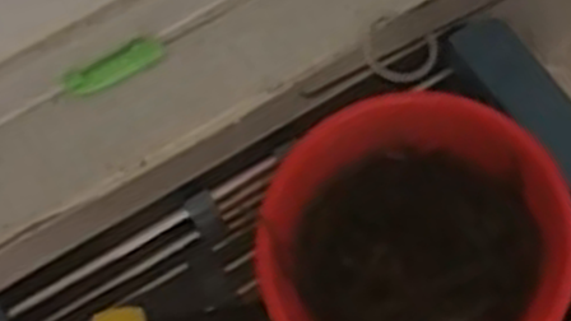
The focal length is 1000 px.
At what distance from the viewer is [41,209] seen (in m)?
0.610

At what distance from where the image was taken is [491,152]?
0.611 m

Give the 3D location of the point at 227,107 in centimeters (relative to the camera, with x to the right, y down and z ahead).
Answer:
(-3.5, -3.3, 62.8)

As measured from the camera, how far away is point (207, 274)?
66.2cm

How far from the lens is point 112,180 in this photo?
2.019 feet

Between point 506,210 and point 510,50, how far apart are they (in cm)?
10.1

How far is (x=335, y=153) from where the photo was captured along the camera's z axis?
2.024 ft

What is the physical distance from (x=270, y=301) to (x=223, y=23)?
0.629ft

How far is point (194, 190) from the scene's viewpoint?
0.612 m

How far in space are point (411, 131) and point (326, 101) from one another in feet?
0.183

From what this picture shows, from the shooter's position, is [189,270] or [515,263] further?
[189,270]

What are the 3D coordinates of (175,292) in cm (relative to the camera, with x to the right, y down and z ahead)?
(-6.9, 8.4, 66.1)

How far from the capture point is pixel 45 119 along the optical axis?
25.10 inches

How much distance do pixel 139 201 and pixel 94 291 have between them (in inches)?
2.52

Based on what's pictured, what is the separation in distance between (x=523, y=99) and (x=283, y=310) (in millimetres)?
196

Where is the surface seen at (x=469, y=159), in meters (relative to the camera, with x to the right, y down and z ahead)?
(0.115, 0.000, 0.618)

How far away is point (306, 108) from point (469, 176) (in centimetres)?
11.0

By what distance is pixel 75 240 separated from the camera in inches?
23.81

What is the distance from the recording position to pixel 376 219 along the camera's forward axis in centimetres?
61.3
